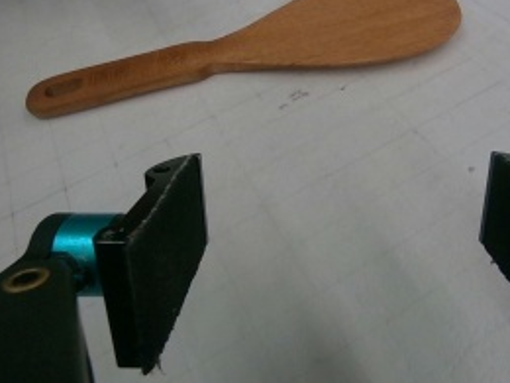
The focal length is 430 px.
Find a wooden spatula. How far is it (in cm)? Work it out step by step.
Position in the image: (381, 14)
Edges: (38, 83), (456, 0)
Span in pixels = sqrt((456 - 38)**2 + (83 - 0)**2) = 426 px
Physical span ~ 21.7 cm
Distance from the camera = focal length * physical span / span in pixels = 430 * 21.7 / 426 = 21.9 cm
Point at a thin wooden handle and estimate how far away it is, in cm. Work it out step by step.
Position in the image: (91, 87)
Edges: (26, 103), (214, 56)
Span in pixels = sqrt((214 - 26)**2 + (103 - 56)**2) = 194 px
Physical span ~ 9.7 cm
Distance from the camera = focal length * physical span / span in pixels = 430 * 9.7 / 194 = 21.5 cm
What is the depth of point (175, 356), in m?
0.14
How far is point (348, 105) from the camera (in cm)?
19.4
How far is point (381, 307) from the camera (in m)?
0.14
